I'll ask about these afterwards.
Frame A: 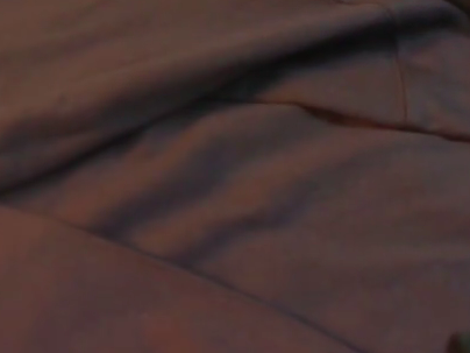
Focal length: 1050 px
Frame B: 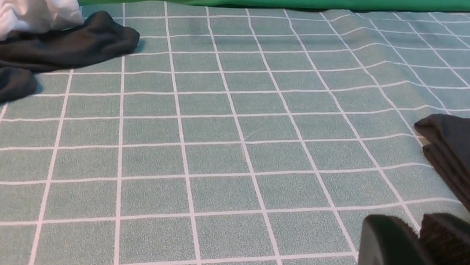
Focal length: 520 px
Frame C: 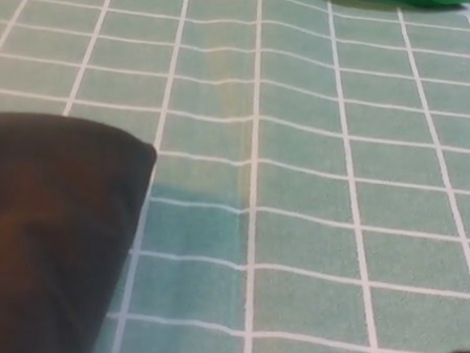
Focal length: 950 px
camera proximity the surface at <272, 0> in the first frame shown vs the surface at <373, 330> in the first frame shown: the surface at <373, 330> in the first frame shown
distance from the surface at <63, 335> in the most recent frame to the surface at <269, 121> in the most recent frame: 8.4 inches
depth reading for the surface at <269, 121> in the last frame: 19.8 inches
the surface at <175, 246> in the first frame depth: 17.2 inches
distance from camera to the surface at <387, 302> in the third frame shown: 15.4 inches
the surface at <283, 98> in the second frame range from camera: 18.5 inches
